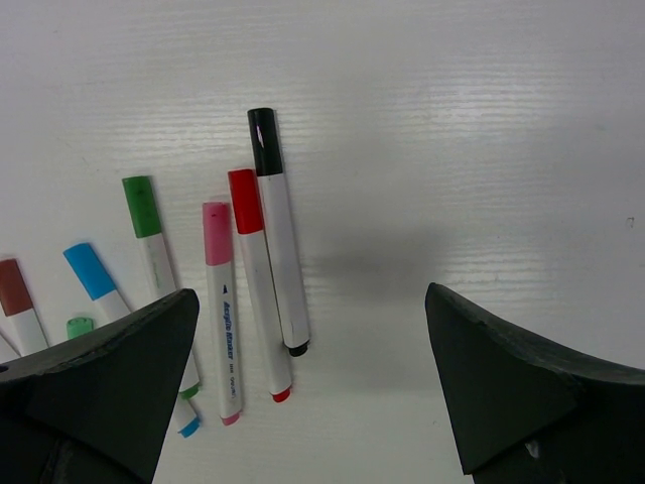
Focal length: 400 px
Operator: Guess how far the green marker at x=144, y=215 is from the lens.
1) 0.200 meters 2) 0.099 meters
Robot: 1
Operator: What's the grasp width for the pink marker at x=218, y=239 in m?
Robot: 0.014 meters
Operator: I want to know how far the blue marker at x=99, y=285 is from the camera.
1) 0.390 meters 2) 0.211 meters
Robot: 2
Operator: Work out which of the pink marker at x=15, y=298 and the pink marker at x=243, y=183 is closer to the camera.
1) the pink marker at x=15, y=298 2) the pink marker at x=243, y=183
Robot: 2
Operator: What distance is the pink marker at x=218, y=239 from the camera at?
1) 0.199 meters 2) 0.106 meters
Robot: 1
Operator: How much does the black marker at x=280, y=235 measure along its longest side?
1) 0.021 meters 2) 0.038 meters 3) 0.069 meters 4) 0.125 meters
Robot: 4
